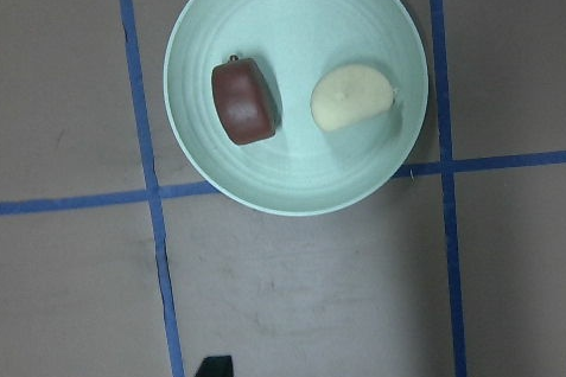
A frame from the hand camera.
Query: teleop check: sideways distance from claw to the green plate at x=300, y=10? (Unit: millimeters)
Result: About 56 millimeters to the left.
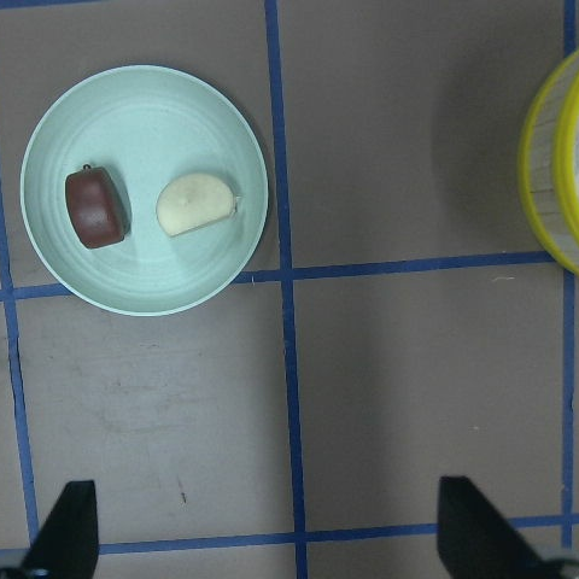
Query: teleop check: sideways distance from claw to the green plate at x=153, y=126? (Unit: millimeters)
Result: About 68 millimeters to the left.
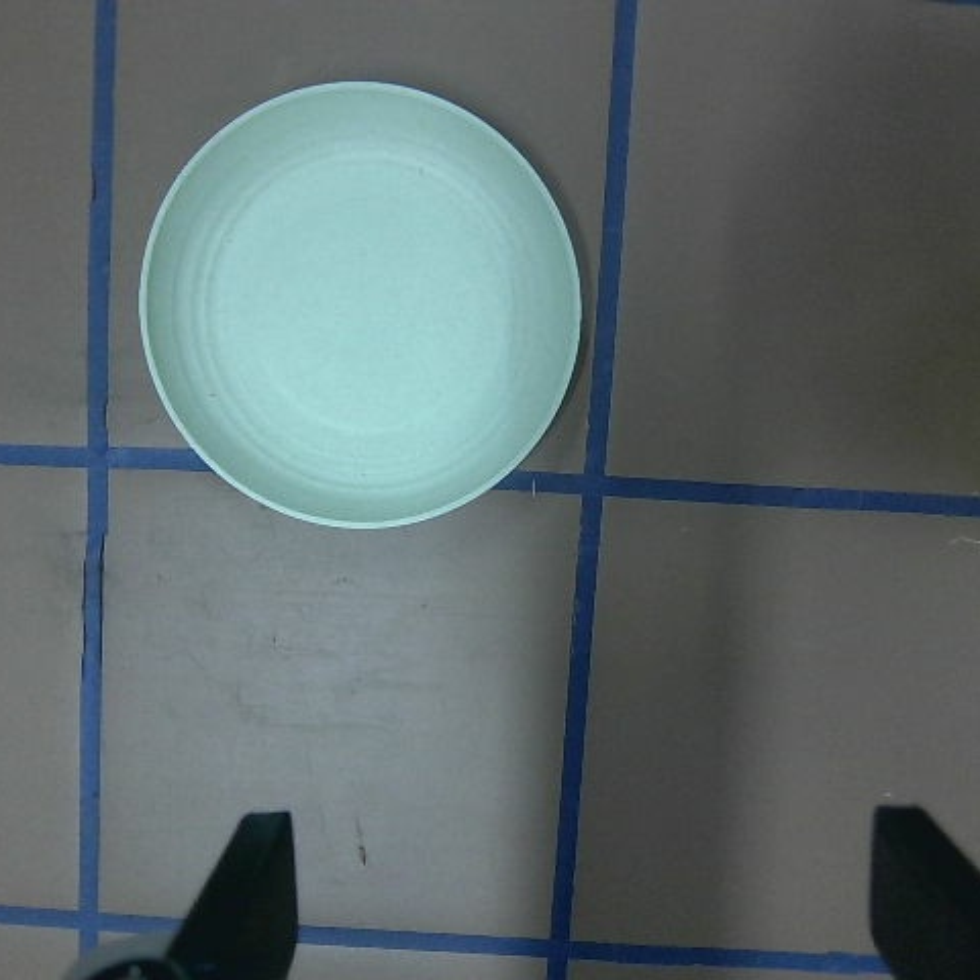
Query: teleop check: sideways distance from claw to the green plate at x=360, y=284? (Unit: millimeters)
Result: About 81 millimeters to the left.
